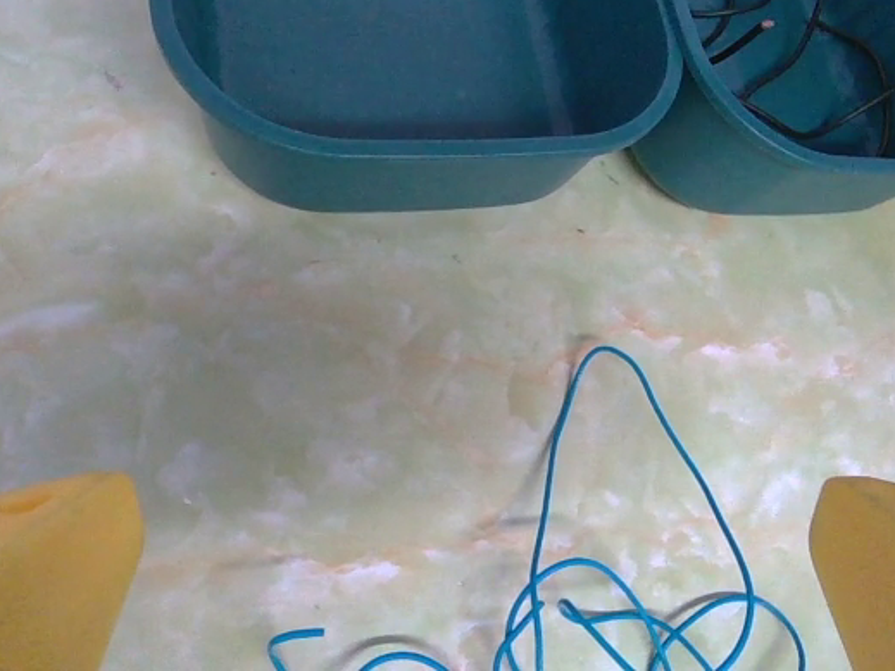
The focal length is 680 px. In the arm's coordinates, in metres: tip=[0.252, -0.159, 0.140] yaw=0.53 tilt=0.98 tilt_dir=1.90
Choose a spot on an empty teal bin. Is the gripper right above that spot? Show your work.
Empty teal bin: at (400, 173)
Going straight down, the gripper lands at: (352, 522)
Error right in the picture ≈ 0.000 m
Error up in the picture ≈ 0.094 m
Picture right, in the arm's axes = (cos(yaw), sin(yaw)) = (cos(0.53), sin(0.53)) = (0.863, 0.506)
Picture up, in the arm's axes = (-sin(yaw), cos(yaw)) = (-0.506, 0.863)
Move = error right × picture right + error up × picture up = 0.000 × (0.863, 0.506) + 0.094 × (-0.506, 0.863) = (-0.048, 0.081) m
New position = tip + move = (0.252, -0.159) + (-0.048, 0.081) = (0.204, -0.078) m
Distance to move = √((-0.048)² + 0.081²) = 0.094 m
Lined up (within 0.02 m)? 0.094 ≥ 0.02, so no
